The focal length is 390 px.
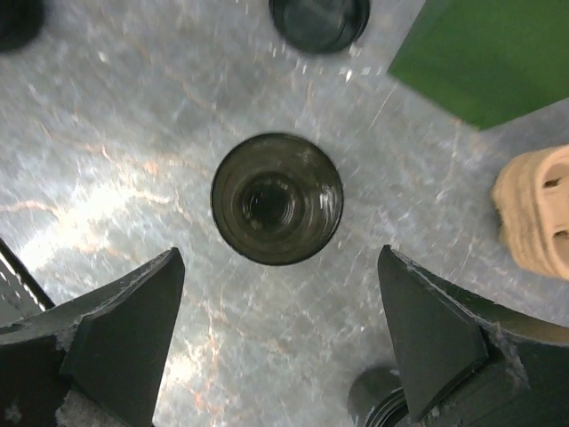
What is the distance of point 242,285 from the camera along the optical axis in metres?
0.341

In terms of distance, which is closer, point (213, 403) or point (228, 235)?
point (228, 235)

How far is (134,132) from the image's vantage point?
336mm

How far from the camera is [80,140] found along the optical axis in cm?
33.1

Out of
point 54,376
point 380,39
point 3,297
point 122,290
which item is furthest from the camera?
point 380,39

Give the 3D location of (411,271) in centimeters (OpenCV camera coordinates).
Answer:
(3.8, 1.8, 11.6)

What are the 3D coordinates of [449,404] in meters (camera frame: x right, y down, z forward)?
(0.038, 0.044, 0.087)

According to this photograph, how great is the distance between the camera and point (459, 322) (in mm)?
81

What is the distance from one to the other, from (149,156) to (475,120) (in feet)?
0.985

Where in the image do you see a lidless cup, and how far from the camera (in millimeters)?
[276,197], 344 millimeters

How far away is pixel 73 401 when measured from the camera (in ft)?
0.236

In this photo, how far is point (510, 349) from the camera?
63mm

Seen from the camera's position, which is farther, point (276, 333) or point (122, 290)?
point (276, 333)

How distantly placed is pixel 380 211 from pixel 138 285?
0.286 meters

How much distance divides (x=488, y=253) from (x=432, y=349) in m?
0.317

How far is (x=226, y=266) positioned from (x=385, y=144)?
7.31 inches

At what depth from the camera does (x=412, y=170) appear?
14.34 inches

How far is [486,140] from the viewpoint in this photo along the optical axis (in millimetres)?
375
